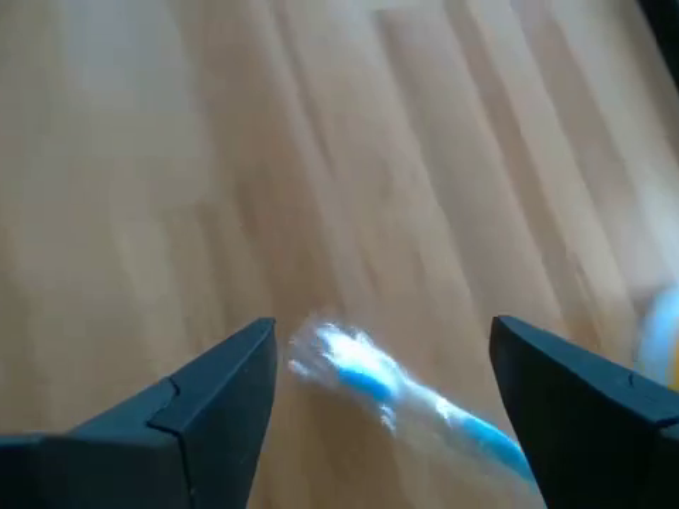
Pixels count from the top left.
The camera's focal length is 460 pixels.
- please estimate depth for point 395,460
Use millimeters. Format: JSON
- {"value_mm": 180}
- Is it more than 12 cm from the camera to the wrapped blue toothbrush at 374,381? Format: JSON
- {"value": true}
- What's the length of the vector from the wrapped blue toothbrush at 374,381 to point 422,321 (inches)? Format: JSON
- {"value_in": 1.3}
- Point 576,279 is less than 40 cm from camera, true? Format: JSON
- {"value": true}
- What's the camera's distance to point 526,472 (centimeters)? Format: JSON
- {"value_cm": 19.2}
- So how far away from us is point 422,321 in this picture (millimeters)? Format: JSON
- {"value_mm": 195}
